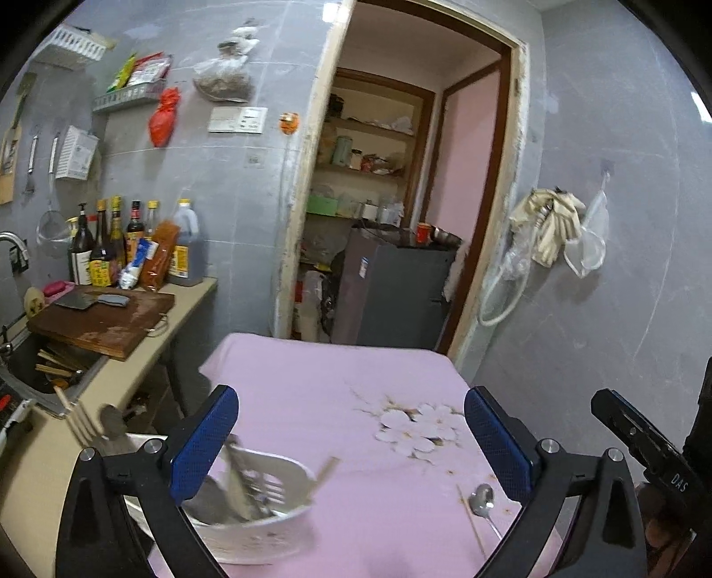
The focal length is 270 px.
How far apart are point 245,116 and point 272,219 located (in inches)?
13.31

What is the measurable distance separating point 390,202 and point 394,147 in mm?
468

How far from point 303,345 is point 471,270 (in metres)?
0.777

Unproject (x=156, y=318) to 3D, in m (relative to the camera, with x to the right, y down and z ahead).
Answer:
(-0.418, 0.018, 0.481)

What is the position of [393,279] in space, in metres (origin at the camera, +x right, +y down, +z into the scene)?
(0.199, -0.144, 1.285)

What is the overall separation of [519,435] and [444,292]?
1.371 m

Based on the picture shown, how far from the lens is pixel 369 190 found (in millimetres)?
2035

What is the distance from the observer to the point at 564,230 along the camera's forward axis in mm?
625

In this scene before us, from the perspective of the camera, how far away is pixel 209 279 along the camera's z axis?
0.774m

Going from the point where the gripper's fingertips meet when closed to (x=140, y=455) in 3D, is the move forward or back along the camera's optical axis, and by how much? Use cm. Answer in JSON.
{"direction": "back", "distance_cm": 7.5}

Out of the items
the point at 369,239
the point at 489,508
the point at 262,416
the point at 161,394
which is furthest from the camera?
the point at 369,239

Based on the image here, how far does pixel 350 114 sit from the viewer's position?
5.702 feet

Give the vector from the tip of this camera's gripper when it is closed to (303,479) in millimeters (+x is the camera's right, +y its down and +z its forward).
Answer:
(-36, 92, 44)

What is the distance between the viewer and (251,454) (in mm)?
185

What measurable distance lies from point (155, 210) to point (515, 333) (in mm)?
1317

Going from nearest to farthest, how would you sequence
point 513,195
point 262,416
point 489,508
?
point 489,508
point 262,416
point 513,195

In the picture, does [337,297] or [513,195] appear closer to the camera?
[513,195]

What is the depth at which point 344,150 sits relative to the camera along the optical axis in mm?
1809

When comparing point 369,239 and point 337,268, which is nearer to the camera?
point 369,239

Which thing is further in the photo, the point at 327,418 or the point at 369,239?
the point at 369,239

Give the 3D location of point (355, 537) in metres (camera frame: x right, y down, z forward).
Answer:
(0.004, 0.247, 0.223)

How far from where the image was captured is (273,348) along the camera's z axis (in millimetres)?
513

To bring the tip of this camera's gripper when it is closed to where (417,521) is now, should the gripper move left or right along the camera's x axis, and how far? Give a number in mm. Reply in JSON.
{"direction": "right", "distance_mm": 78}

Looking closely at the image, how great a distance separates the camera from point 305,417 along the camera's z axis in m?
0.385

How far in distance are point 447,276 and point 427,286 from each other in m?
0.127

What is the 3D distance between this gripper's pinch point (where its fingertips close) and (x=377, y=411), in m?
0.329

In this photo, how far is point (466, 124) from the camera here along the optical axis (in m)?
1.303
